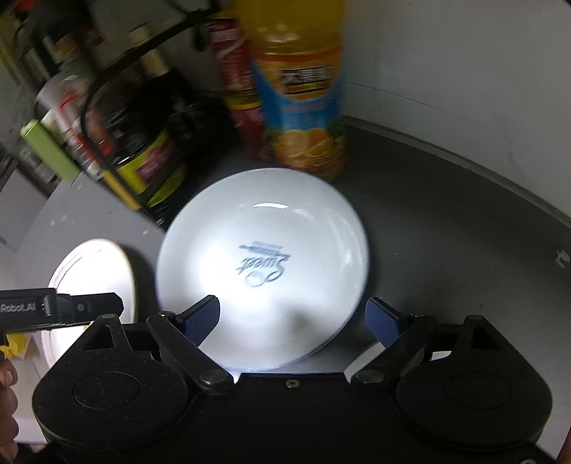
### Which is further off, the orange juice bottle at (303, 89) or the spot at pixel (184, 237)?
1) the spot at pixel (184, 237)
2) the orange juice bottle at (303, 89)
1)

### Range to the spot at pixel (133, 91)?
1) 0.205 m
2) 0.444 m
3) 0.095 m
1)

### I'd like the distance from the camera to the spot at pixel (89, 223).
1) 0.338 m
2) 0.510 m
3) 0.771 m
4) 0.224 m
1)

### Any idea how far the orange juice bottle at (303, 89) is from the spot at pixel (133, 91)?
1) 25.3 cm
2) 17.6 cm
2)

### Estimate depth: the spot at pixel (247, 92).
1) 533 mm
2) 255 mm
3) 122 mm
2)

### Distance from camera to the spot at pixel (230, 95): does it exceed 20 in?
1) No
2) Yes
1)

